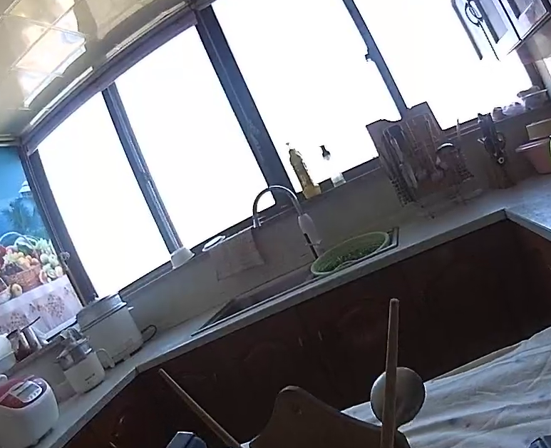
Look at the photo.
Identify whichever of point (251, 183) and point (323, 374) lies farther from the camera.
Point (251, 183)
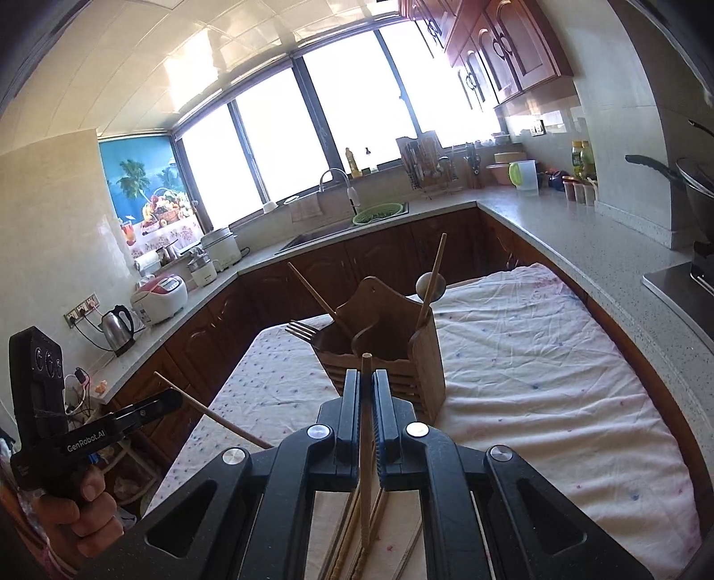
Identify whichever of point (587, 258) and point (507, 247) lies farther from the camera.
Point (507, 247)
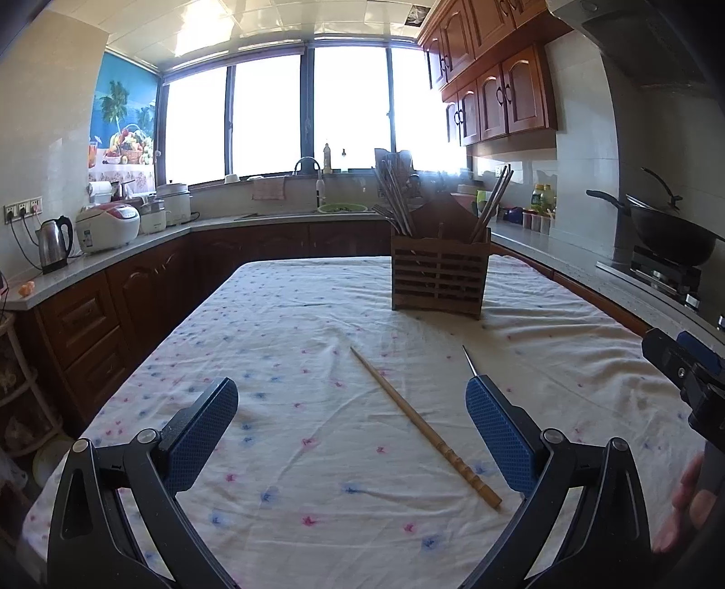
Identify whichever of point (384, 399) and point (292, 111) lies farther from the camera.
Point (292, 111)
